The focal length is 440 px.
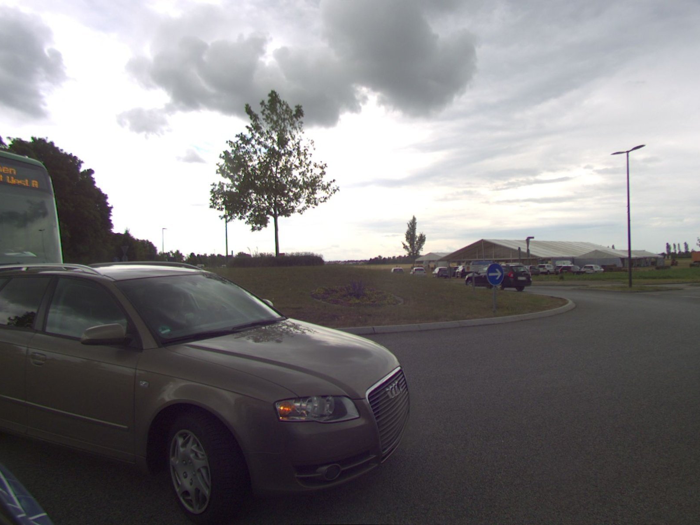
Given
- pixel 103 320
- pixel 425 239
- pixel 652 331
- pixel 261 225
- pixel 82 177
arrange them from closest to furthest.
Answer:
1. pixel 103 320
2. pixel 652 331
3. pixel 261 225
4. pixel 425 239
5. pixel 82 177

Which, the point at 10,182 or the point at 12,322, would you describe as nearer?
the point at 12,322

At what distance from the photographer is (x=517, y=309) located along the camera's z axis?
40.1ft

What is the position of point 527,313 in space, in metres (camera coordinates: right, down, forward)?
(4.62, 1.29, 11.37)

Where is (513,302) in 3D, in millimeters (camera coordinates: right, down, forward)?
(5075, 1220, 13532)

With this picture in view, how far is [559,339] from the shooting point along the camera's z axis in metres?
7.93

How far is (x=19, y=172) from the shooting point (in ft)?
21.4

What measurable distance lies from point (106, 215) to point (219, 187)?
133 ft

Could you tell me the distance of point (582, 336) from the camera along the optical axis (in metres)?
8.19

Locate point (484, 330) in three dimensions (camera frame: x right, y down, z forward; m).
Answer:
(2.70, 1.34, 8.80)

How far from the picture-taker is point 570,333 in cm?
859

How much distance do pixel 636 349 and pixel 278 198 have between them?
1464cm

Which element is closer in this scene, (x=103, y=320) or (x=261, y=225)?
(x=103, y=320)

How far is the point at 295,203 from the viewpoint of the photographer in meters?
20.5

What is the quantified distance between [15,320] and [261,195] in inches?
573

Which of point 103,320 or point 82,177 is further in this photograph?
point 82,177

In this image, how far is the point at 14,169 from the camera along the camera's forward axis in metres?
6.42

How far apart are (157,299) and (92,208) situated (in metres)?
51.0

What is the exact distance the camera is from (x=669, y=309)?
521 inches

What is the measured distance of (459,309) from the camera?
38.9 ft

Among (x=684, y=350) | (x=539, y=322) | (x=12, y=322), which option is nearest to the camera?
(x=12, y=322)

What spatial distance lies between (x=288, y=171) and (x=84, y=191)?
38.6 meters

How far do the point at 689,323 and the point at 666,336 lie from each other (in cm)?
240
